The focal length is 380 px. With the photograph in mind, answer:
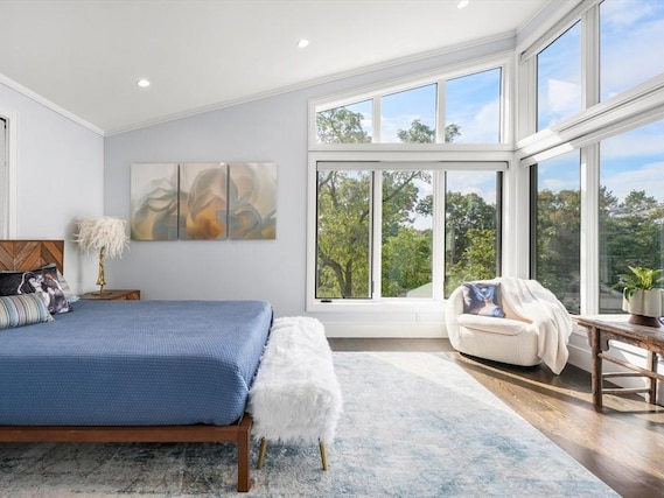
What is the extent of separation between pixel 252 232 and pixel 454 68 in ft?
10.1

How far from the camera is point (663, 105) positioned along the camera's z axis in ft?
9.14

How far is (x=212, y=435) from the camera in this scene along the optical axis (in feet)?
5.65

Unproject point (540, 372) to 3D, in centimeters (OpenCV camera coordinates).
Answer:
(185, 110, 345)

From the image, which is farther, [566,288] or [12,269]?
[566,288]

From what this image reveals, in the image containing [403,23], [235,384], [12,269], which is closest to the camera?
[235,384]

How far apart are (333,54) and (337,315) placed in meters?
2.87

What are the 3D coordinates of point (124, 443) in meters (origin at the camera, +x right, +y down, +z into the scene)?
(-1.16, 1.08, 2.07)

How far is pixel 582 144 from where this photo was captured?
3.51 metres

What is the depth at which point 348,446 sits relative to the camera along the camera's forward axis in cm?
211

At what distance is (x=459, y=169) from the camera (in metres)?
4.59

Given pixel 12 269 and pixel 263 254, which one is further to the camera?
pixel 263 254

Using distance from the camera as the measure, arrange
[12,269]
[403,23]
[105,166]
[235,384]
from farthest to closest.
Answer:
1. [105,166]
2. [403,23]
3. [12,269]
4. [235,384]

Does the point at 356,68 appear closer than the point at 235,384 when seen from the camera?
No

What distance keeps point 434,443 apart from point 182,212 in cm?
358

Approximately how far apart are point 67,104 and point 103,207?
4.02 feet

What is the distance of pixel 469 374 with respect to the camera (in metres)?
3.31

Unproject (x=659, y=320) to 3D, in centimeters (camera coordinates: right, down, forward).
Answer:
(214, 47, 257)

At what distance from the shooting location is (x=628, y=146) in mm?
3153

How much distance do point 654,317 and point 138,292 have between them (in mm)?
4498

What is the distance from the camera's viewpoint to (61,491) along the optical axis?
1.67 metres

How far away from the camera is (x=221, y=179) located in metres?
4.41

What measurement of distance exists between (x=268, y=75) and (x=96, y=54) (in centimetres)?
162
